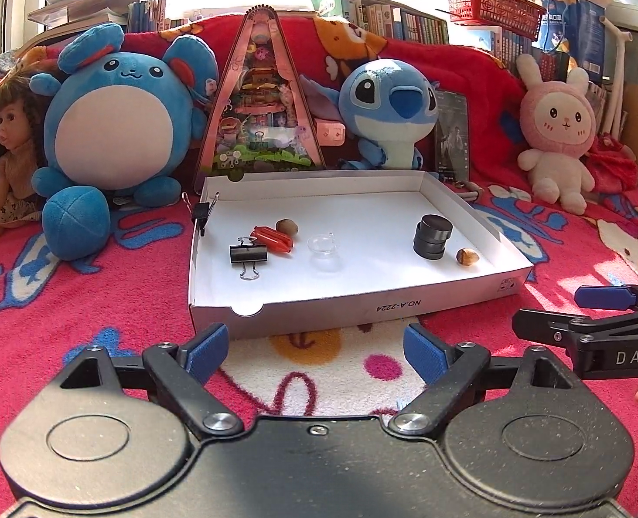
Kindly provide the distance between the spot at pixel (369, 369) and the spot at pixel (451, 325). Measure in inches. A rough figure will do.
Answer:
About 3in.
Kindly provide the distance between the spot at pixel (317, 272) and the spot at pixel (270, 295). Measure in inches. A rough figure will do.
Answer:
About 2in.
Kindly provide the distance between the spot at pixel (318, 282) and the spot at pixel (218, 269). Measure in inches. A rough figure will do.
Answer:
About 3in.
